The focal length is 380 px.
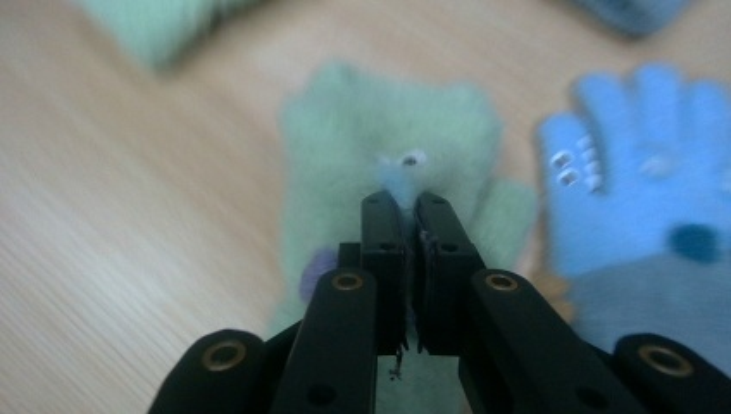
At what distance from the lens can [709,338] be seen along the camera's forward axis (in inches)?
4.23

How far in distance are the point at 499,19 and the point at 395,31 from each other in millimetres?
45

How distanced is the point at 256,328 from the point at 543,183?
0.364 feet

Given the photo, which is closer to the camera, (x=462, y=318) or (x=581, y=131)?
(x=462, y=318)

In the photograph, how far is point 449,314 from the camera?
7.7 cm

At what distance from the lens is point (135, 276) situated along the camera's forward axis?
4.79 inches

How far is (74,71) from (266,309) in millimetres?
122

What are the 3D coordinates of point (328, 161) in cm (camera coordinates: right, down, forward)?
(-1.1, -1.3, 11.1)

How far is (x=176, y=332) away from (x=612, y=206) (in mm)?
147

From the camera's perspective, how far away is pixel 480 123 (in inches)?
4.94

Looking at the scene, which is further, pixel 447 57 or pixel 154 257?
pixel 447 57

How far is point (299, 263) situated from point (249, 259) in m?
0.03

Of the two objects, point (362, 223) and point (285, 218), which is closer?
point (362, 223)

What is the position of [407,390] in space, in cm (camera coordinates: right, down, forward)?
(0.9, 3.9, 8.0)

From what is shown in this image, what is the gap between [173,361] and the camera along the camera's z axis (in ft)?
0.37

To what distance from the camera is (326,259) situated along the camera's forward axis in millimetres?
105

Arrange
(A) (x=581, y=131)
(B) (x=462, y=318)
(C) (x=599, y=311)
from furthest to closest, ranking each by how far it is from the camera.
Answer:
(A) (x=581, y=131) → (C) (x=599, y=311) → (B) (x=462, y=318)

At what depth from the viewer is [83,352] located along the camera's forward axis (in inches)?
4.49

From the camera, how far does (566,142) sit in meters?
0.13

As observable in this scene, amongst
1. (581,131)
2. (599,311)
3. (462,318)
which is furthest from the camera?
(581,131)

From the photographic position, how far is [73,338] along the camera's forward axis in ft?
0.38

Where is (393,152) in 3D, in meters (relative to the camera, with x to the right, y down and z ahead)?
(0.008, -0.016, 0.109)

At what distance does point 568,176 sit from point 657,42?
8.6 centimetres
